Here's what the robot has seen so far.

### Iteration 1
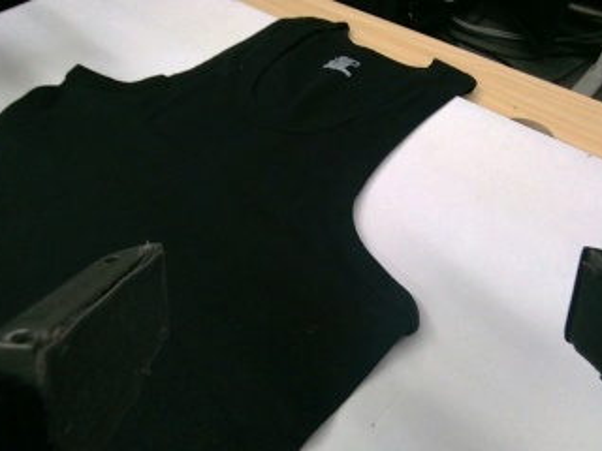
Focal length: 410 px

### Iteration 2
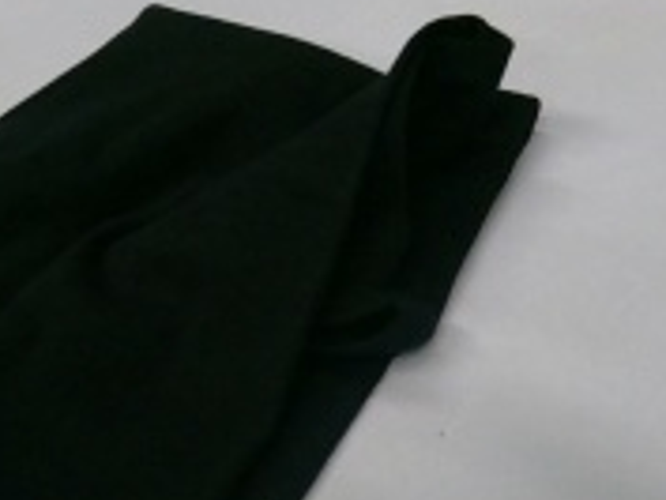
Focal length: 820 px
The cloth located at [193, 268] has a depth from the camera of 10 in.
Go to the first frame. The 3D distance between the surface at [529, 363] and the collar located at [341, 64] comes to 11 in.
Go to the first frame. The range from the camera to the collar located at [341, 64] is 14 in.
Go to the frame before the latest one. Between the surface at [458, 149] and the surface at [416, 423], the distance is 8 in.
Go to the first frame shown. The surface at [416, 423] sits 8 in from the camera.
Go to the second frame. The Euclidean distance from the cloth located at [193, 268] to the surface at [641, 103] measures 6 in.
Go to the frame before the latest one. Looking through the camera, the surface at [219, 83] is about 14 in away.
